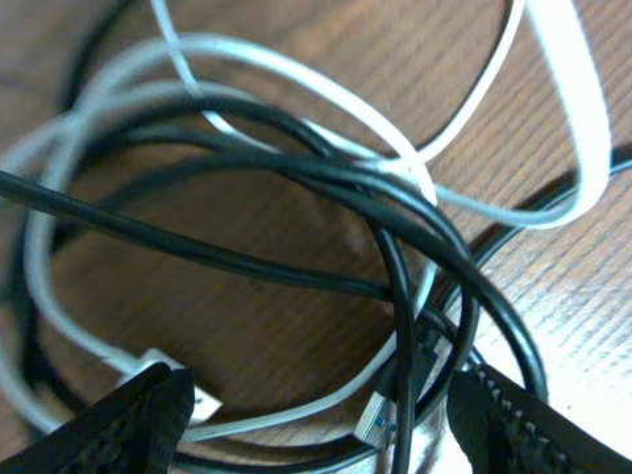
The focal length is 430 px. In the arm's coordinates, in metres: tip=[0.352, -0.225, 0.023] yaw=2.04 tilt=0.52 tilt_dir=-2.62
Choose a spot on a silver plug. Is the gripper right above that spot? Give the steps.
Silver plug: at (375, 420)
Going straight down, the gripper lands at: (322, 358)
Error right in the image ≈ 0.015 m
Error up in the image ≈ -0.014 m
Image right, in the arm's axes = (cos(yaw), sin(yaw)) = (cos(2.04), sin(2.04)) = (-0.452, 0.892)
Image up, in the arm's axes = (-sin(yaw), cos(yaw)) = (-0.892, -0.452)
Move = error right × image right + error up × image up = 0.015 × (-0.452, 0.892) + (-0.014) × (-0.892, -0.452) = (0.006, 0.020) m
Target = tip + move = (0.352, -0.225) + (0.006, 0.020) = (0.358, -0.205) m
Length of the move = √(0.006² + 0.020²) = 0.021 m
Lined up (within 0.02 m)? 0.021 ≥ 0.02, so no
